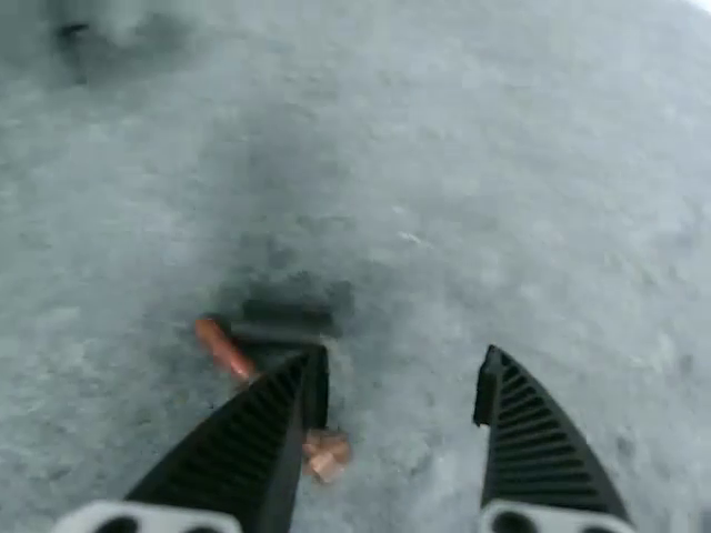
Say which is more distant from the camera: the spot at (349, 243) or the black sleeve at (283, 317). spot at (349, 243)
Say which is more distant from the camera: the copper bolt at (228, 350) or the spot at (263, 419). copper bolt at (228, 350)
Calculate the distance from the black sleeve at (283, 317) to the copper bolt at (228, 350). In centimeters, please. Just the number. 2.3
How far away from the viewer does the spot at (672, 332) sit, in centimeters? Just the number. 22.9
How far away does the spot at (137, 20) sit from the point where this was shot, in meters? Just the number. 0.252
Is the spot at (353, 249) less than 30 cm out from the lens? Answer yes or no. Yes.
